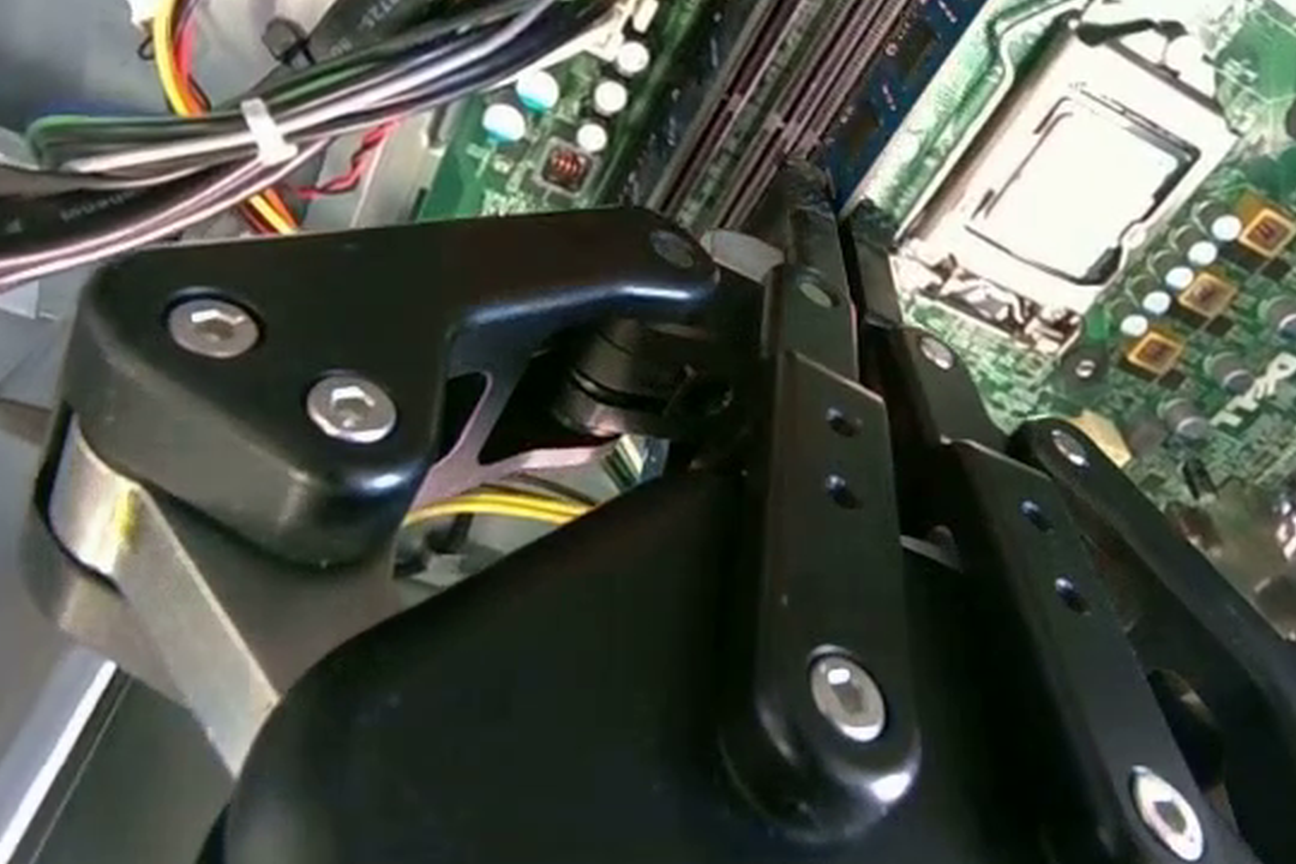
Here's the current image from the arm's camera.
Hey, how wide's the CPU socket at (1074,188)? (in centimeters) 5.9 centimeters or so.
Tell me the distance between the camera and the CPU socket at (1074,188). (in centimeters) Maybe 19.6 centimeters.
